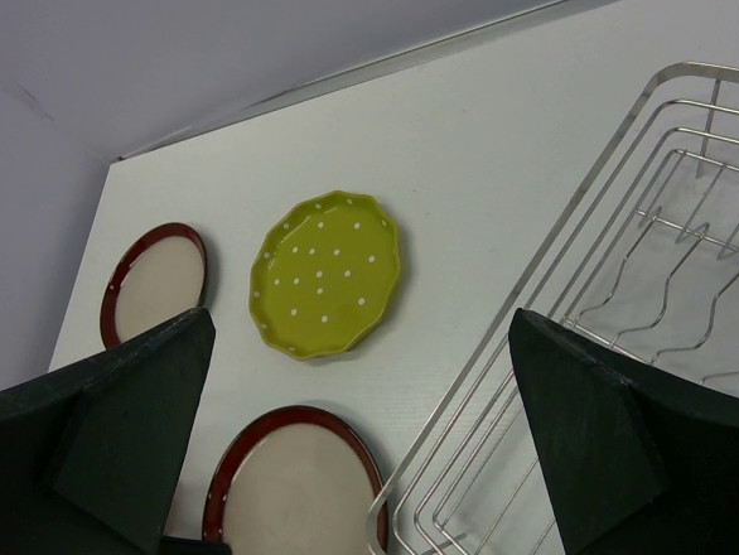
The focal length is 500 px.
Where does the rack at (640, 290) sit laterally compared with the fingertips (m)? 0.230 to the right
Say whether the arm needs to shift left or right to align with the yellow-green plate at (325, 273). left
Tool tip moves 0.12 m along its heading. Still short of the yellow-green plate at (325, 273) afterwards? Write 1 for yes and 0 for no. 1
